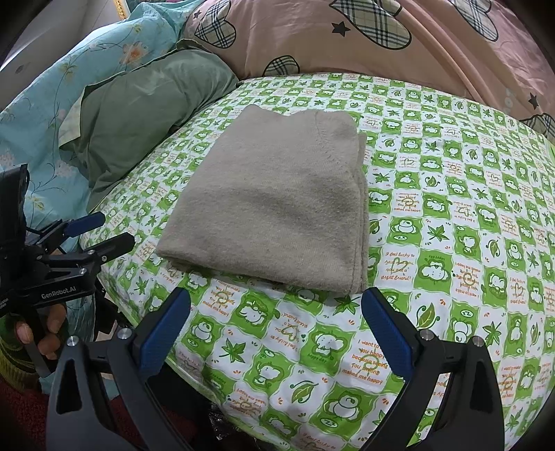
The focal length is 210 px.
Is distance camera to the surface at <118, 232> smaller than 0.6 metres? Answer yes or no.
Yes.

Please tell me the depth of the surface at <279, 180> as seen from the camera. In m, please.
Roughly 0.220 metres.

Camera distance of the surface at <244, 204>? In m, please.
Roughly 0.216 metres.

